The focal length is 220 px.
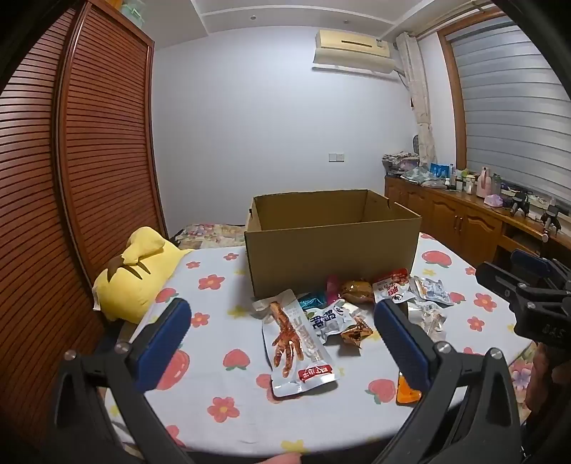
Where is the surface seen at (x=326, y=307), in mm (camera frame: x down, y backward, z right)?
(105, -315, 65)

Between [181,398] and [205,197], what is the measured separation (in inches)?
85.07

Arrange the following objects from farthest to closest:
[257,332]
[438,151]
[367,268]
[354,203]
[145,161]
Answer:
1. [438,151]
2. [145,161]
3. [354,203]
4. [367,268]
5. [257,332]

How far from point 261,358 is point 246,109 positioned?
84.84 inches

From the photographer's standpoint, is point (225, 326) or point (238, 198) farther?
point (238, 198)

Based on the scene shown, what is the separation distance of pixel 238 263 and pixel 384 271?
30.2 cm

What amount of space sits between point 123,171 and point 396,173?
2.303 metres

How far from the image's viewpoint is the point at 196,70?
1620 mm

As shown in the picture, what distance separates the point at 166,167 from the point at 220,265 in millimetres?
2004

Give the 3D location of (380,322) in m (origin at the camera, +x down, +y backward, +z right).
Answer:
(0.042, -0.096, 0.049)

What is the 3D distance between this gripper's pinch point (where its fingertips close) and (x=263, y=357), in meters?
0.167

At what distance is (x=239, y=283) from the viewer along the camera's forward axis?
40.5 cm

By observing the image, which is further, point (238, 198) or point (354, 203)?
point (238, 198)

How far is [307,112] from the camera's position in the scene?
1.921 m

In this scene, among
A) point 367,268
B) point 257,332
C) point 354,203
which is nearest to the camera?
point 257,332

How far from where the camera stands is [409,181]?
1.709 meters

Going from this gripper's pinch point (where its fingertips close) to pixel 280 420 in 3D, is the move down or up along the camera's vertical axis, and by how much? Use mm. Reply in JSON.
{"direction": "down", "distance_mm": 151}

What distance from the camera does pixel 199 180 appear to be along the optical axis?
6.773 ft

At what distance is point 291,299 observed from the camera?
32.6 centimetres

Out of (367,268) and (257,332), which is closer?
(257,332)

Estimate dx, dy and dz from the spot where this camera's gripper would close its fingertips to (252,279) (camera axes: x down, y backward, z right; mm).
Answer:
(33, -215, -49)

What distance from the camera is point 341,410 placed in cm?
16.8

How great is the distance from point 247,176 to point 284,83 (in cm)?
104.0

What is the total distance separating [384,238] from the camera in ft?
1.097

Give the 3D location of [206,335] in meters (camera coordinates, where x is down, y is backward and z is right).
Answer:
(0.142, -0.280, -0.112)

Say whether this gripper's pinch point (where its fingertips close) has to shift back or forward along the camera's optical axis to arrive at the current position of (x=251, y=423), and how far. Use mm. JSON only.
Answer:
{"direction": "forward", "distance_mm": 30}

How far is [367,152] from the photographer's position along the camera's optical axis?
2.111 m
